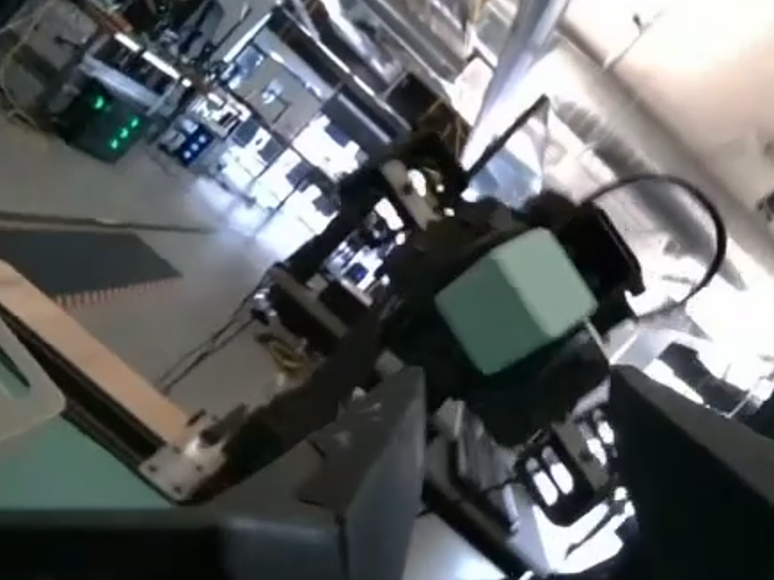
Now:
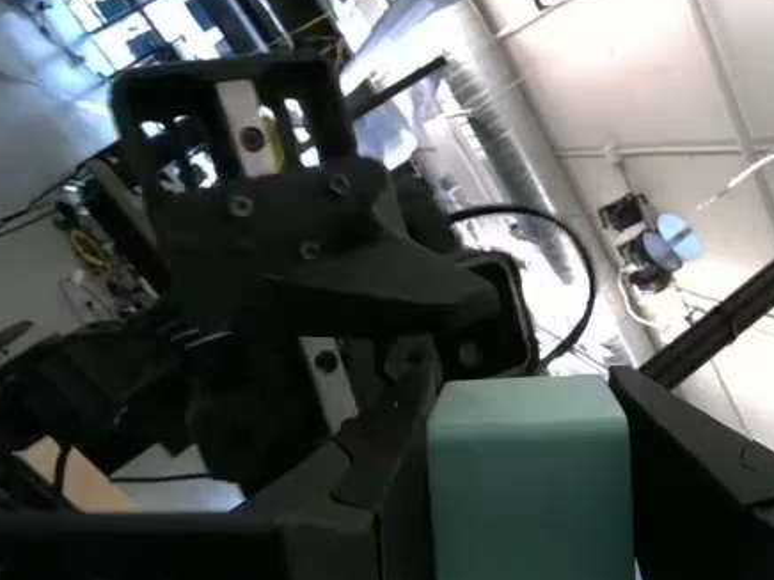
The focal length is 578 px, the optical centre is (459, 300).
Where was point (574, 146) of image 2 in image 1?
[711, 147]
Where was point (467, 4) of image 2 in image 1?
[567, 46]
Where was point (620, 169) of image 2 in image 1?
[770, 155]
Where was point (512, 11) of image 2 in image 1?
[611, 39]
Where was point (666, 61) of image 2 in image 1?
out of view
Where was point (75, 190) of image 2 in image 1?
[263, 297]
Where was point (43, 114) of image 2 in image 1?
[234, 252]
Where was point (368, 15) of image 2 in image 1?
[477, 86]
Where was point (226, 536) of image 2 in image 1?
on the gripper
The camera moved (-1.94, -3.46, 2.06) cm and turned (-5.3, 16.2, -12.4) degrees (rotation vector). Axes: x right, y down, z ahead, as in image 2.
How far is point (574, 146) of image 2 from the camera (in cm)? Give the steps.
Match in image 1: (711, 147)
Lens distortion: small
Without the rotation = (711, 147) rotated by (5.3, -16.2, 12.4) degrees = (568, 142)
Parallax in x = 568 - 574 = -6 px, too small to triangulate
Depth ~ 386.2 cm
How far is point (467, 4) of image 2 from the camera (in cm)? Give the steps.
Match in image 1: (567, 46)
Lens distortion: small
Without the rotation = (567, 46) rotated by (5.3, -16.2, 12.4) degrees = (463, 0)
Parallax in x = 463 - 467 = -4 px, too small to triangulate
Depth ~ 367.2 cm
